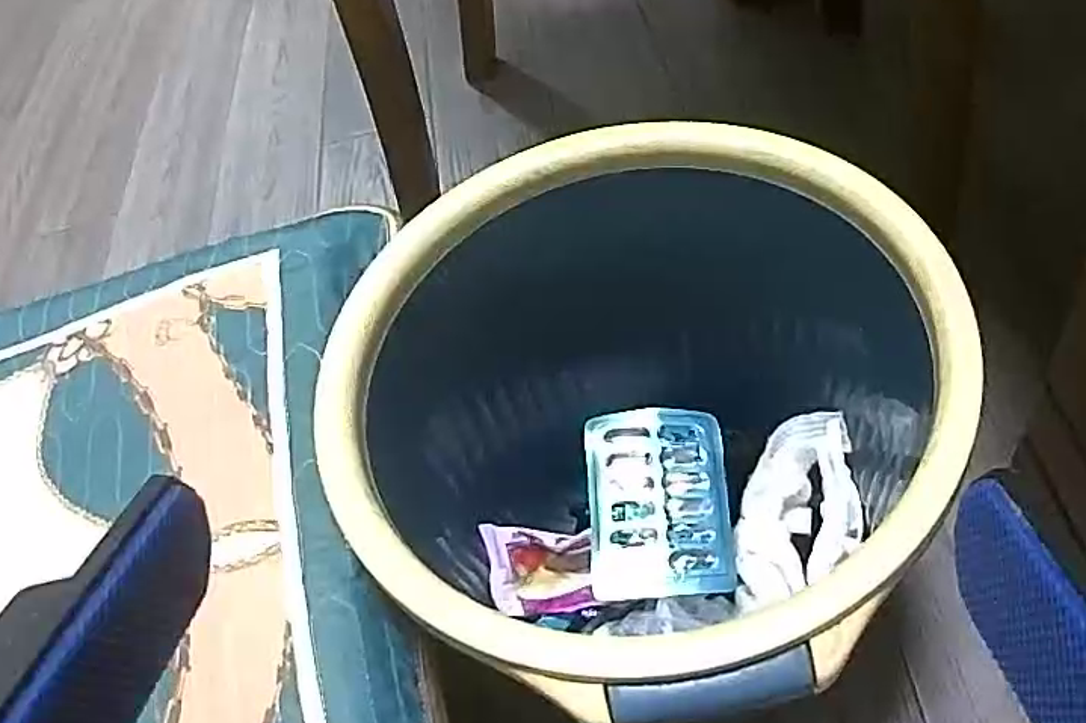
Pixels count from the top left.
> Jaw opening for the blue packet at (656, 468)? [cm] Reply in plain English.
The blue packet at (656, 468) measures 6.8 cm across.
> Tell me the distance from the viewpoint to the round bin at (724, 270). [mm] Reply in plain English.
In camera coordinates, the round bin at (724, 270) has a depth of 469 mm.
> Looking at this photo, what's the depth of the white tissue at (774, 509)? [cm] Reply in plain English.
Relative to the camera, the white tissue at (774, 509) sits at a depth of 48.1 cm.
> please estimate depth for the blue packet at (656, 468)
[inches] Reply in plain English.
The range from the camera to the blue packet at (656, 468) is 17.7 in.
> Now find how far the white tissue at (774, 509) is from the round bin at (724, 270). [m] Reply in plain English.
The white tissue at (774, 509) lies at a distance from the round bin at (724, 270) of about 0.135 m.
